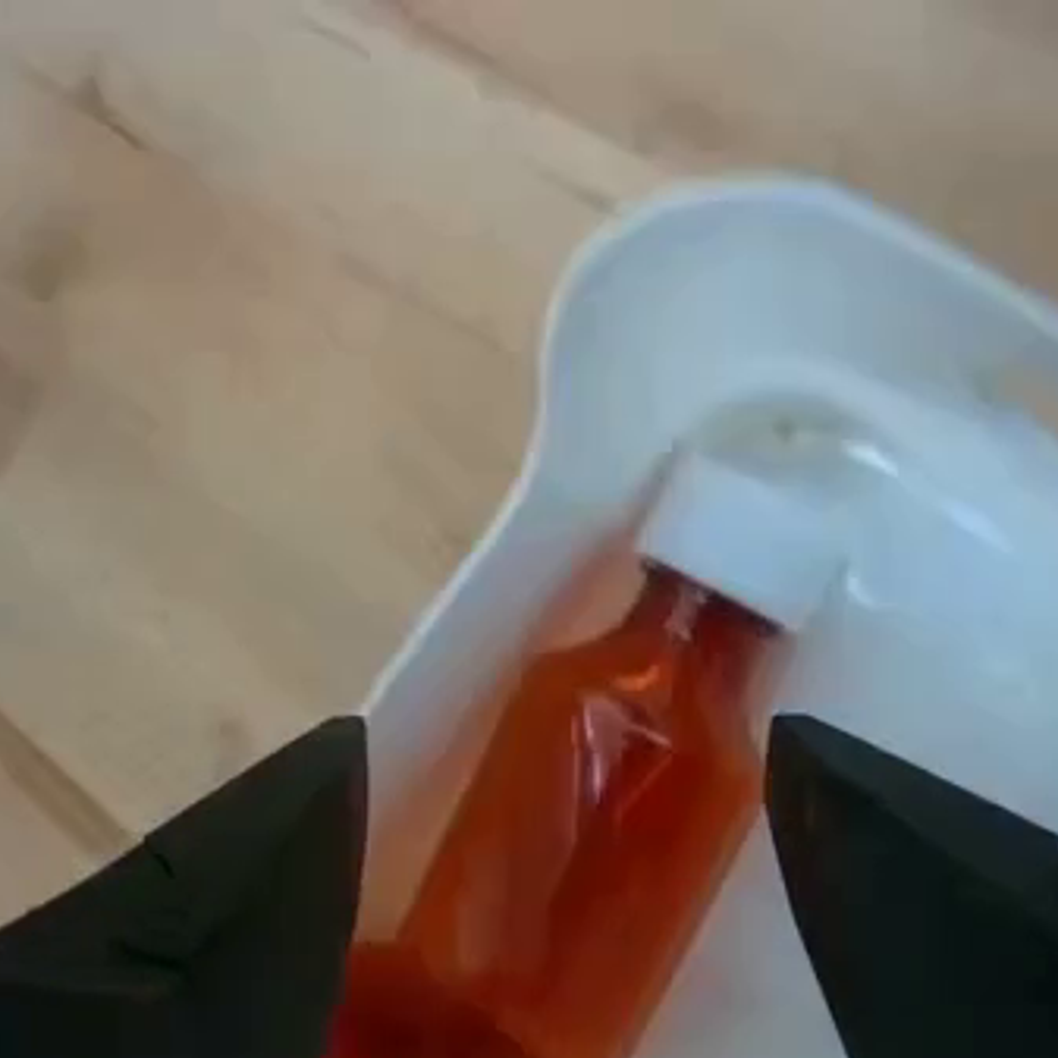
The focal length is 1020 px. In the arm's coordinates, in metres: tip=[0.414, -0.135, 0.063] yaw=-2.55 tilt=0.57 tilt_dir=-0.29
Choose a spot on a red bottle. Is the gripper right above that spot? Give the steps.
Red bottle: at (582, 817)
Spot straight below the gripper: (670, 725)
Error right in the image ≈ -0.014 m
Error up in the image ≈ -0.015 m
Image right, in the arm's axes = (cos(yaw), sin(yaw)) = (cos(-2.55), sin(-2.55)) = (-0.830, -0.558)
Image up, in the arm's axes = (-sin(yaw), cos(yaw)) = (0.558, -0.830)
Move = error right × image right + error up × image up = -0.014 × (-0.830, -0.558) + (-0.015) × (0.558, -0.830) = (0.003, 0.020) m
Target = tip + move = (0.414, -0.135) + (0.003, 0.020) = (0.417, -0.115) m
Distance to move = √(0.003² + 0.020²) = 0.02022 m
Lined up (within 0.02 m)? 0.02022 ≥ 0.02, so no
